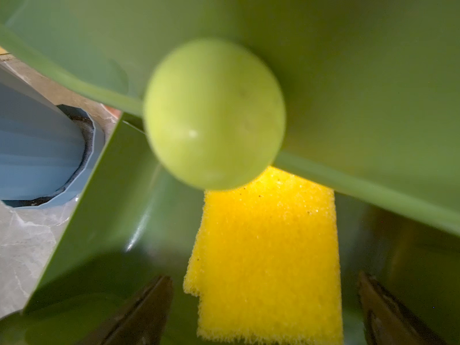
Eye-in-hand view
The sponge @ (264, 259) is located 0.5 in from the end effector's fingertips.
